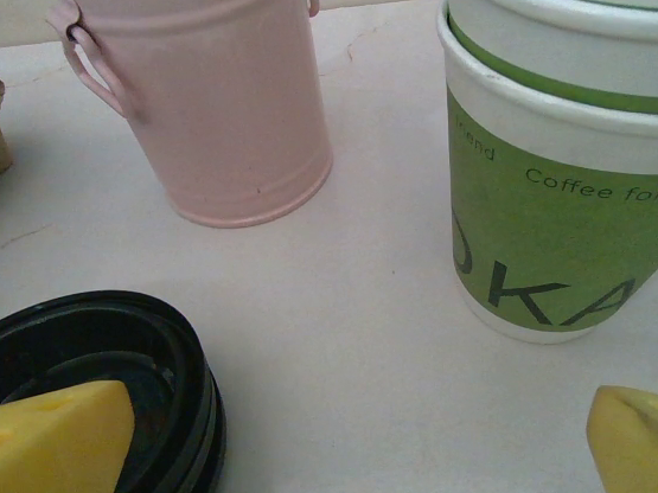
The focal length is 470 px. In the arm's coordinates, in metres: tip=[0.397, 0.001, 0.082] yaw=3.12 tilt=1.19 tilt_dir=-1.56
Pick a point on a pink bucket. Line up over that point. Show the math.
Pink bucket: at (199, 47)
Going straight down, the gripper lands at: (376, 491)
Error right in the image ≈ -0.054 m
Error up in the image ≈ 0.116 m
Image right, in the arm's axes = (cos(yaw), sin(yaw)) = (cos(3.12), sin(3.12)) = (-1.000, 0.022)
Image up, in the arm's axes = (-sin(yaw), cos(yaw)) = (-0.022, -1.000)
Move = error right * image right + error up * image up = -0.054 * (-1.000, 0.022) + 0.116 * (-0.022, -1.000) = (0.051, -0.117) m
Target = tip + move = (0.397, 0.001) + (0.051, -0.117) = (0.448, -0.116) m
Length of the move = sqrt(0.051^2 + (-0.117)^2) = 0.128 m
Lined up before the move (within 0.02 m)? 0.128 >= 0.02, so no
